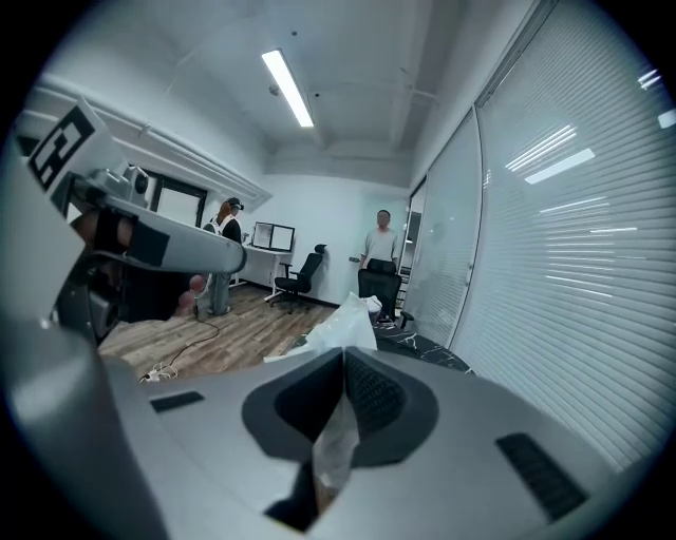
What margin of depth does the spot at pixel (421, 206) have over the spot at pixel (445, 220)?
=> 4.7 feet
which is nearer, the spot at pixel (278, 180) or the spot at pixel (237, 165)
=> the spot at pixel (237, 165)
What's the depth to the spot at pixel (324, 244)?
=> 9.8 feet
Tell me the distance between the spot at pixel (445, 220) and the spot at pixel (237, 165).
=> 11.6 feet
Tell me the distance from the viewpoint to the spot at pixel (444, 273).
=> 3.5 feet
